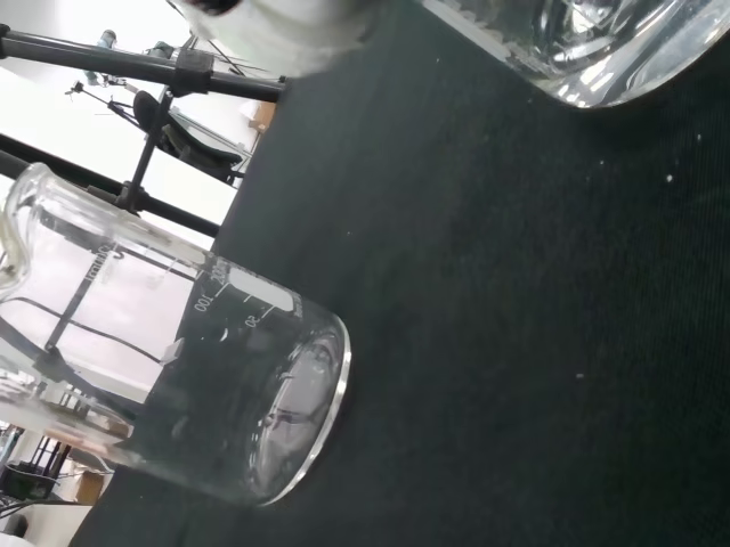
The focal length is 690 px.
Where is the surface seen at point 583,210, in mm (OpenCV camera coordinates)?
(42, -13, 136)

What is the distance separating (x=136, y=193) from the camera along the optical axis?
29.77 inches

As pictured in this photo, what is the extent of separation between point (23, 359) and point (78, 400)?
16 millimetres

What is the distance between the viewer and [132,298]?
0.571ft

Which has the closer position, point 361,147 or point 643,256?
point 643,256

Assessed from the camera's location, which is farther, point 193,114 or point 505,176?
point 193,114

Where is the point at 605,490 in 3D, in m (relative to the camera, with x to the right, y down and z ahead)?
(0.033, 0.031, 0.099)

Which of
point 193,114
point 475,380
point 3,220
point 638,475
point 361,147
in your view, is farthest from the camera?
point 193,114

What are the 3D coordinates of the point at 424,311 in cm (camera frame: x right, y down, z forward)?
(1.4, 0.9, 17.5)

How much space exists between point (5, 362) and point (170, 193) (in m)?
2.75

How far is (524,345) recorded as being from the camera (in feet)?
0.43

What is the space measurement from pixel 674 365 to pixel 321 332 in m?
0.12

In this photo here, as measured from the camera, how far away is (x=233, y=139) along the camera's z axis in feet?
14.09

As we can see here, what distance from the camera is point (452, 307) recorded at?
16.4cm

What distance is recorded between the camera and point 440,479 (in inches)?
5.33

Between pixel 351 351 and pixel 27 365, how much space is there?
0.09 meters

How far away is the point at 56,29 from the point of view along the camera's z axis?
15.083ft

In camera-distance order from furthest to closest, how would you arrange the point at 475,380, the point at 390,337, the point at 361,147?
the point at 361,147 > the point at 390,337 > the point at 475,380

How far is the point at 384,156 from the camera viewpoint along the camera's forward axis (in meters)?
0.27

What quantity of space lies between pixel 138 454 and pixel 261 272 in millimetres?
185

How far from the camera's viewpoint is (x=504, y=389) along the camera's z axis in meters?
0.13

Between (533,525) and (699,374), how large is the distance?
0.04 meters

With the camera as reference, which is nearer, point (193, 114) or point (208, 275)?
point (208, 275)
